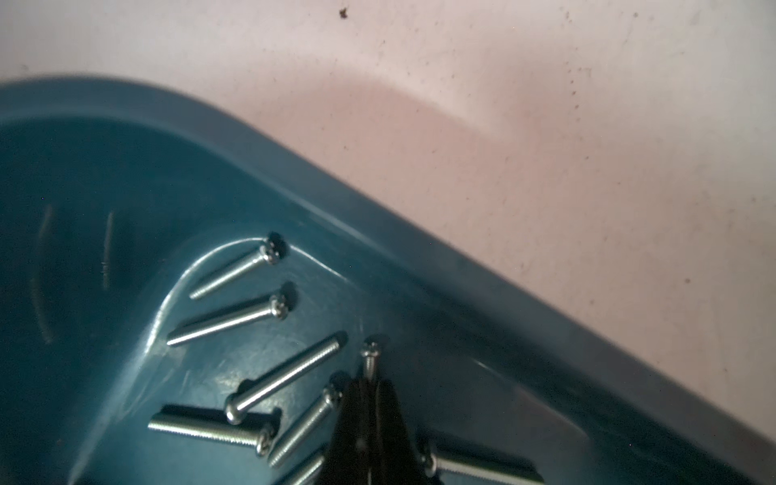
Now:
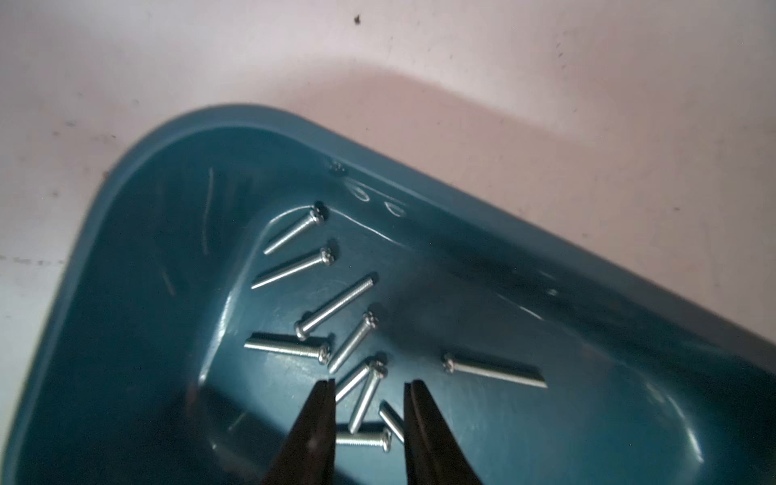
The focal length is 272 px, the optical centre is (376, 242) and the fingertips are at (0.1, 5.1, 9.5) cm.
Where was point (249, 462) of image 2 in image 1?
out of view
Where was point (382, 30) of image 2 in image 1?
[373, 31]
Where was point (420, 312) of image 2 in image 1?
[396, 388]
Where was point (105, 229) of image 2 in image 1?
out of view
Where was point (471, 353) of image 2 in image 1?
[458, 442]
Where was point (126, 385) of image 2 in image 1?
out of view
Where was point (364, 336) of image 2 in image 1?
[322, 419]
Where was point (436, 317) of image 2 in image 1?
[416, 396]
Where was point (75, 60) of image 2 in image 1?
out of view
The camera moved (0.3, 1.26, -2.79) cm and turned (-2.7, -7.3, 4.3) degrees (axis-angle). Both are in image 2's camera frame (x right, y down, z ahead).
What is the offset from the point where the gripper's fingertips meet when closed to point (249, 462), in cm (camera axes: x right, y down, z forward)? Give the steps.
Match in image 1: out of view, so can't triangulate
Depth by eye ≈ 13.7 cm
Right of the camera ≈ -6.4 cm
Down from the camera ≈ 10.4 cm
From the fingertips = (right, down, depth) - fingertips = (-6.4, 10.4, 13.7) - (0.1, 5.1, 9.5) = (-6.5, 5.3, 4.2) cm
Would the fingertips close on that exact spot? no
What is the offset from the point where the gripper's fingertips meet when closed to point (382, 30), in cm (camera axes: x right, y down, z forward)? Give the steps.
Match in image 1: (373, 31)
Lens distortion: small, but non-square pixels can throw off triangulation
Depth by eye ≈ 12.7 cm
Right of the camera ≈ 0.3 cm
Down from the camera ≈ -9.2 cm
From the fingertips = (right, down, depth) - fingertips = (0.3, -9.2, 12.7) - (0.1, 5.1, 9.5) = (0.2, -14.3, 3.2) cm
Would the fingertips close on that exact spot? no
